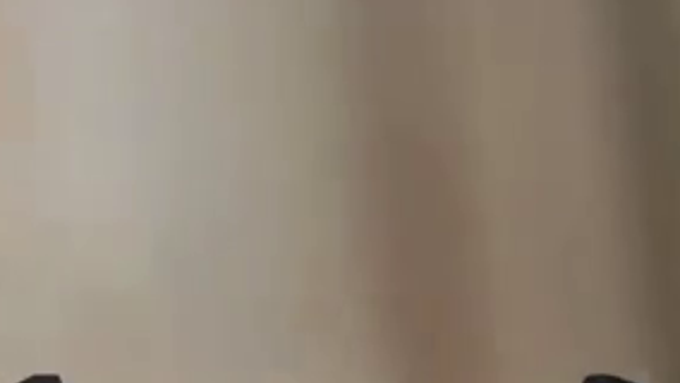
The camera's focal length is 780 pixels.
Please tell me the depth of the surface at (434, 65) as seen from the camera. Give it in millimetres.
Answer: 221 mm
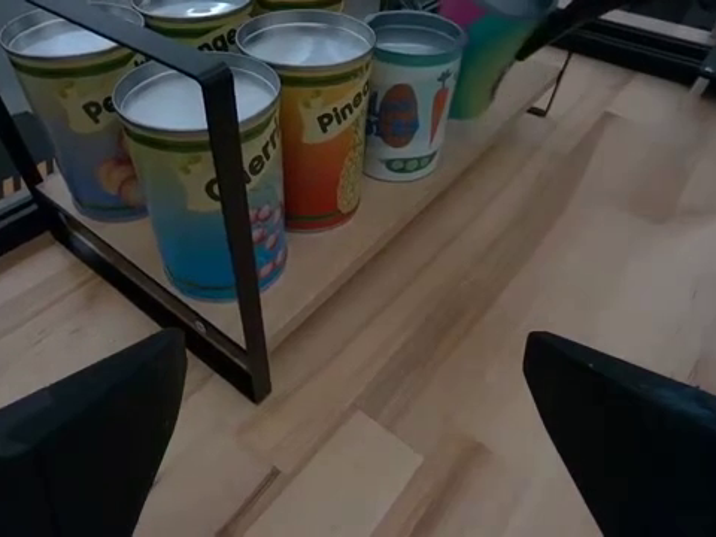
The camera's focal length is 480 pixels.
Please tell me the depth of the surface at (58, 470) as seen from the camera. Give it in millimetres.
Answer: 59 mm
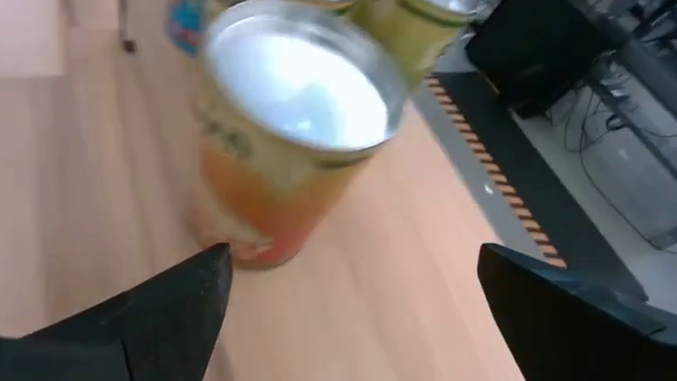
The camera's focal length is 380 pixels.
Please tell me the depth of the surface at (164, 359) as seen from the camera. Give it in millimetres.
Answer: 68 mm
